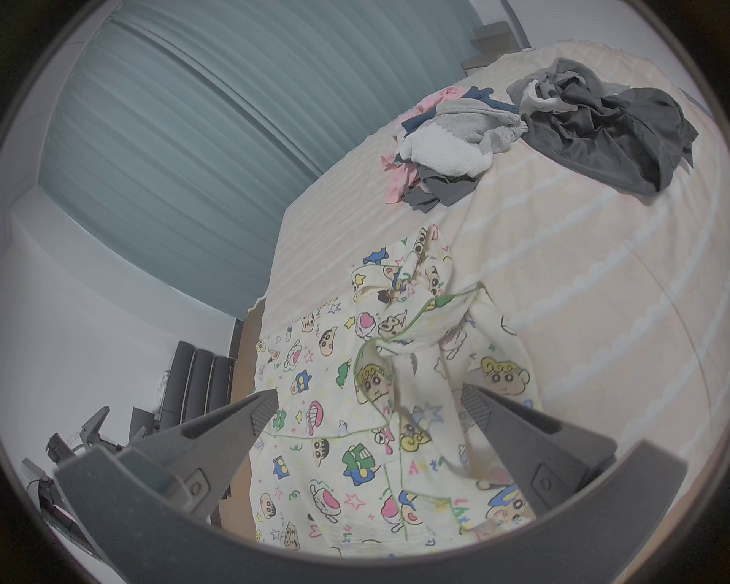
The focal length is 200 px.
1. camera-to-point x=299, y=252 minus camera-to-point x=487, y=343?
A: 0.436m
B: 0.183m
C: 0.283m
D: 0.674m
A
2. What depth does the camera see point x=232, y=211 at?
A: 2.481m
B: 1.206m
B
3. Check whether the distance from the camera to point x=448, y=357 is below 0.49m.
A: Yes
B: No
A
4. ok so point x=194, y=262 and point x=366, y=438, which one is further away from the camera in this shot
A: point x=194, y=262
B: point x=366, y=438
A
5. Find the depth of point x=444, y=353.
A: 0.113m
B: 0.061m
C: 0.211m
C
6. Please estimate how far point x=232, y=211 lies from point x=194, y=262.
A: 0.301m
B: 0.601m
B
